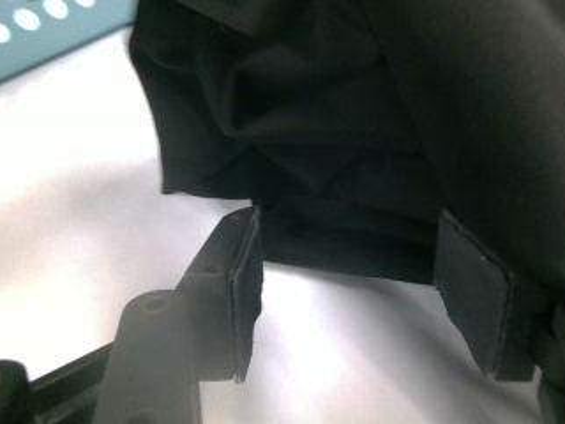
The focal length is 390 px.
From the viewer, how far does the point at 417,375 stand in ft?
0.346

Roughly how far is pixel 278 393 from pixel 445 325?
5.3 cm

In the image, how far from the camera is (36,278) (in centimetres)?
14.6

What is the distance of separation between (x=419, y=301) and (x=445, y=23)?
8.0 centimetres

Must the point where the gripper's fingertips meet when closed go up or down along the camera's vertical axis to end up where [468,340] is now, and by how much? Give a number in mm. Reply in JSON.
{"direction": "down", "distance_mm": 21}

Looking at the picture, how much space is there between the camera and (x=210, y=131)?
5.15 inches

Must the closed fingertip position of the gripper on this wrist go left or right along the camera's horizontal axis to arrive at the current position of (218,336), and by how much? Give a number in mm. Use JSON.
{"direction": "left", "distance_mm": 30}

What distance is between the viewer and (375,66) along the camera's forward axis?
0.276 ft

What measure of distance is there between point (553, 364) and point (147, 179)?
0.150 metres

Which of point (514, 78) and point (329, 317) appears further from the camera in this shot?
point (329, 317)

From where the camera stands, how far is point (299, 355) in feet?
0.375

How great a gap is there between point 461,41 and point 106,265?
0.133 m

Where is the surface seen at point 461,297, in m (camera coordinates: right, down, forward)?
(0.038, 0.018, 0.079)

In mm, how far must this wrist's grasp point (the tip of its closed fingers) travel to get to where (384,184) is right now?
20

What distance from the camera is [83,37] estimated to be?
0.226 metres

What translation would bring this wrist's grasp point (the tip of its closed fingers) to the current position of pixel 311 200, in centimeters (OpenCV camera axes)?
(-0.9, -1.0, 1.4)

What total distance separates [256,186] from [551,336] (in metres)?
0.096

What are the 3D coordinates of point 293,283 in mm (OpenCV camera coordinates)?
(4, 22, 120)

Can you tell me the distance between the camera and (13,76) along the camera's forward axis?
22.0 centimetres

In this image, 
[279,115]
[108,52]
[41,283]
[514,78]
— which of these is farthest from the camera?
[108,52]

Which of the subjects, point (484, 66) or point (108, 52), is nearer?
point (484, 66)

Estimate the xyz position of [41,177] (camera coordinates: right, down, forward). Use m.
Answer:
(-0.104, -0.015, 0.174)

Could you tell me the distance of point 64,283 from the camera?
14.2 centimetres

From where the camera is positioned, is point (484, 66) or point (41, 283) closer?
point (484, 66)

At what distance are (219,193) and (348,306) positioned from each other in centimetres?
6.0

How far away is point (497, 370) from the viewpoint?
0.070 m

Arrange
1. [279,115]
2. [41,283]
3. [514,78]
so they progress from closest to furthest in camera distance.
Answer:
[514,78] < [279,115] < [41,283]
